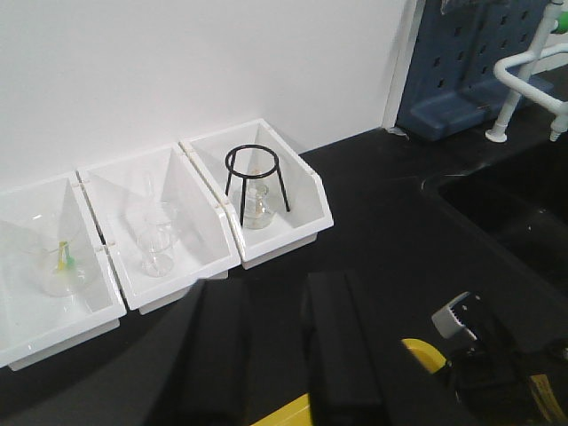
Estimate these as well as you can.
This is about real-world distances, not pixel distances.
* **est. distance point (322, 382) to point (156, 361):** 3.0 cm
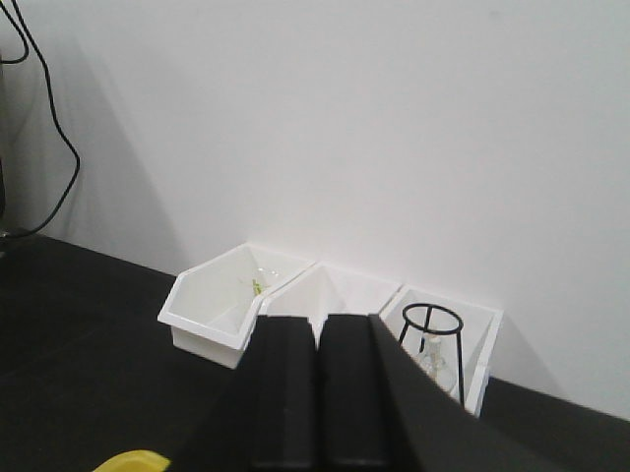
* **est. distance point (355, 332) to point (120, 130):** 101.1 cm
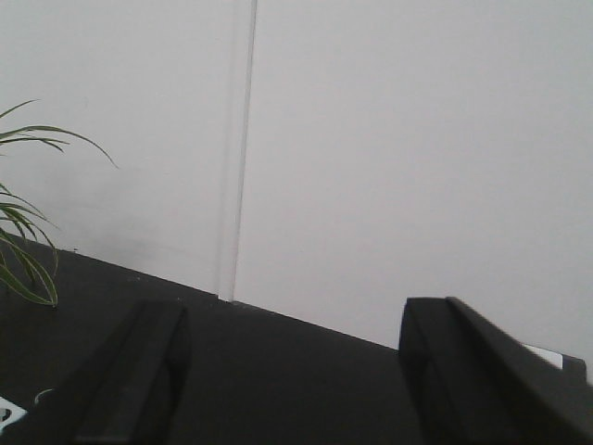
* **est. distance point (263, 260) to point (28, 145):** 62.8 cm
